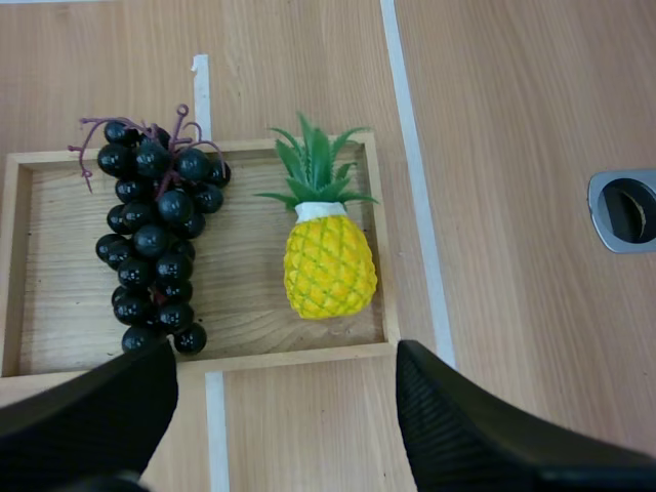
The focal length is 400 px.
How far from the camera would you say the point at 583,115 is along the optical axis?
0.33 meters

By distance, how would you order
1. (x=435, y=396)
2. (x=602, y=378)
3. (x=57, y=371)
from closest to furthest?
(x=435, y=396), (x=57, y=371), (x=602, y=378)

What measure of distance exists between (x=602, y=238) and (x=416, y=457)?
0.29 meters

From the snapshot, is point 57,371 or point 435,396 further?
point 57,371

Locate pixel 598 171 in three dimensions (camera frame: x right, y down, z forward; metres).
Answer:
(0.219, -0.064, 0.323)

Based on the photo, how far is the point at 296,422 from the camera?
0.27 m

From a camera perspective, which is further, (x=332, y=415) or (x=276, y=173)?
(x=276, y=173)

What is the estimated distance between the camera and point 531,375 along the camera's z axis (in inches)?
11.27

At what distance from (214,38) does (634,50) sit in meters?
0.37

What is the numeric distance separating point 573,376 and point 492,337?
0.214 feet

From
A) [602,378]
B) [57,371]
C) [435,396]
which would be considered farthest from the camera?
[602,378]

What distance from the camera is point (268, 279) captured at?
283 mm

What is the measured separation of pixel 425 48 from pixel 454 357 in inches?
10.07

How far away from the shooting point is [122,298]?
23.3cm

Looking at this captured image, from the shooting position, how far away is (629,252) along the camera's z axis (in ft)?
1.01

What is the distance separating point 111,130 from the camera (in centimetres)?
24.6

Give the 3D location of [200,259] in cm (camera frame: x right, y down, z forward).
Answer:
(-9.2, 0.7, 28.2)

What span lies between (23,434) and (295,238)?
0.19 meters

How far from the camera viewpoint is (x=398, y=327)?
10.43 inches

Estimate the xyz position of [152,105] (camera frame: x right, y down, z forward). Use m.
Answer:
(-0.142, -0.116, 0.315)

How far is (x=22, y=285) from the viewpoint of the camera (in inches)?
10.59

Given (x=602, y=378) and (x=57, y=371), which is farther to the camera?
(x=602, y=378)
